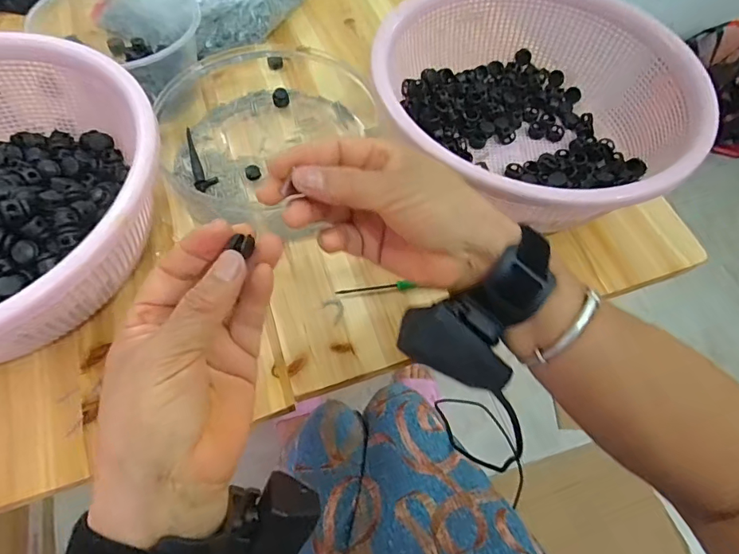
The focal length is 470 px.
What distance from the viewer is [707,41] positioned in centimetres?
132.4

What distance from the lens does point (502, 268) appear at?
0.257 metres

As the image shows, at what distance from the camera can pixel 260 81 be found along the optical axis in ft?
1.689

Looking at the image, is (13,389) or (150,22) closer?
(13,389)

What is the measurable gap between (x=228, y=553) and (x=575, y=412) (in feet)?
0.675

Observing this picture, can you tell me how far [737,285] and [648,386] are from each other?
1.472 m

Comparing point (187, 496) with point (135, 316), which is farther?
point (135, 316)

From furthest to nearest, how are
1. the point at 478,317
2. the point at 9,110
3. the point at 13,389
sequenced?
the point at 9,110, the point at 13,389, the point at 478,317

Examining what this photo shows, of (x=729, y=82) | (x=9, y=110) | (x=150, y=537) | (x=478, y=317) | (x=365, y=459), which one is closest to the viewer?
(x=150, y=537)

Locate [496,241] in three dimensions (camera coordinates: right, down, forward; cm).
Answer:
(7.1, -2.0, 25.9)

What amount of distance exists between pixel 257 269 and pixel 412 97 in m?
0.292

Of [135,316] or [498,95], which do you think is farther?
[498,95]

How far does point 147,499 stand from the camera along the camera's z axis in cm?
20.9

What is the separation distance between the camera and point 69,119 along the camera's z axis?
1.553 feet

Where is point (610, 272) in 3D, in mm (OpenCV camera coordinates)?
(212, -4, 406)

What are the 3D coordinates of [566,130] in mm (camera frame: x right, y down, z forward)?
(206, -153, 477)

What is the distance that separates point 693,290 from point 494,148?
44.72 inches

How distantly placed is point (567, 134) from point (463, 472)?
1.309ft

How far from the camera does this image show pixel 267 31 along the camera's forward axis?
541mm

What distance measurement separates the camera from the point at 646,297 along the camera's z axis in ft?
4.089

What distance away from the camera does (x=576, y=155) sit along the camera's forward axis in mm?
442

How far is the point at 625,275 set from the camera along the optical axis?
16.01 inches

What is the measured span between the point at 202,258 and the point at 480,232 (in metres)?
0.150
